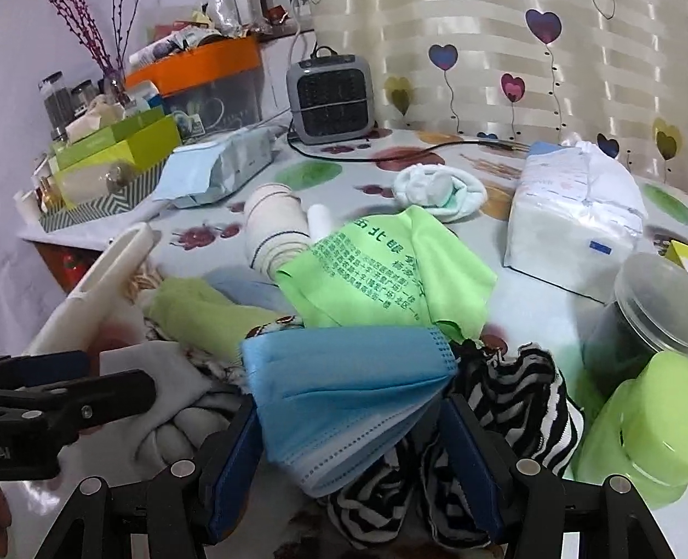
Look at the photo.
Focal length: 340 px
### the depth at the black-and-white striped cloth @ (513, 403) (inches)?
About 4.2 inches.

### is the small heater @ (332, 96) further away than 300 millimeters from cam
Yes.

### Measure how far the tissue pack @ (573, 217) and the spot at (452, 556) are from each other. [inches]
About 7.3 inches.

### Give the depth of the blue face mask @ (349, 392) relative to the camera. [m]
About 0.101 meters.

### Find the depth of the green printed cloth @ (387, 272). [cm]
About 16.3 centimeters.

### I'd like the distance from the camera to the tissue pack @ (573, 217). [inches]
About 6.4 inches.

